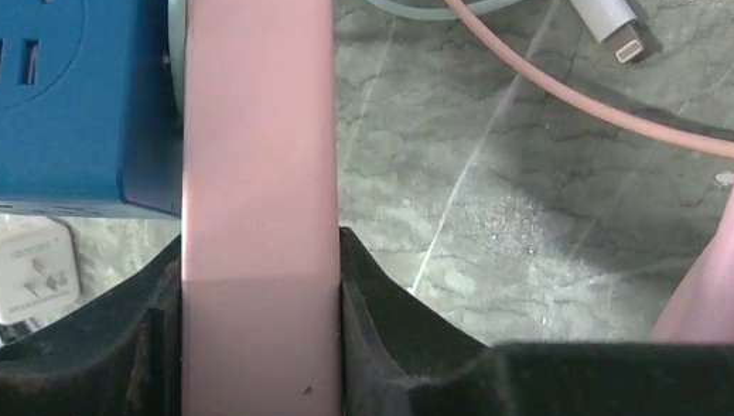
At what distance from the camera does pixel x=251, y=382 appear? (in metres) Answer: 0.101m
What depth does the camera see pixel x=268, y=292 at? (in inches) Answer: 4.1in
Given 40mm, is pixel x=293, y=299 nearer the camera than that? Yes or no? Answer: No
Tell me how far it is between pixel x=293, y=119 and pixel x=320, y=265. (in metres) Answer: 0.025m
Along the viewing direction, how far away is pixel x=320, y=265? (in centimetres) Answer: 10.5cm
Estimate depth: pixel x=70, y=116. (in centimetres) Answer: 9.5cm
